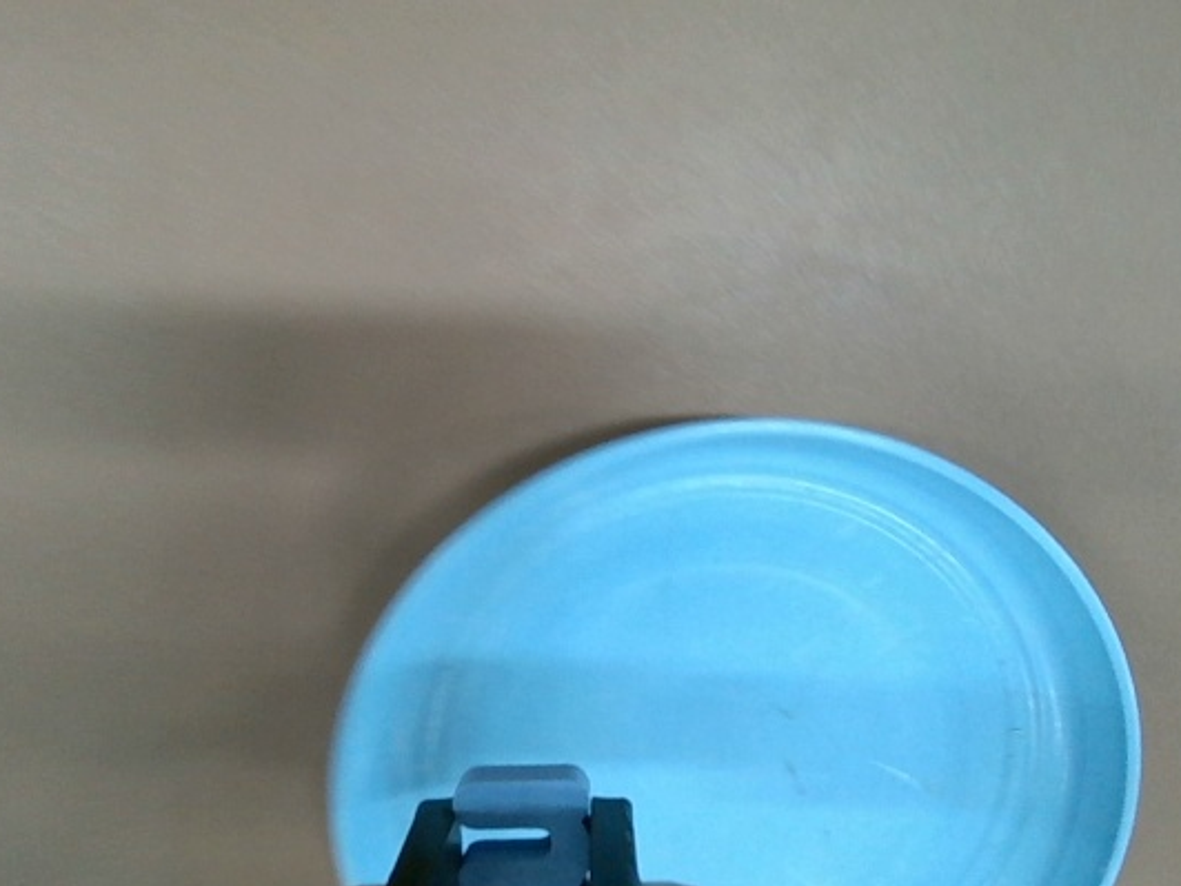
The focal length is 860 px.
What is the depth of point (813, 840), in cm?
23.7
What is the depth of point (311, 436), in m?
0.209
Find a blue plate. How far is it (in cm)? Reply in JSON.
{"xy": [849, 682], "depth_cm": 22.5}
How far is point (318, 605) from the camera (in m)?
0.220
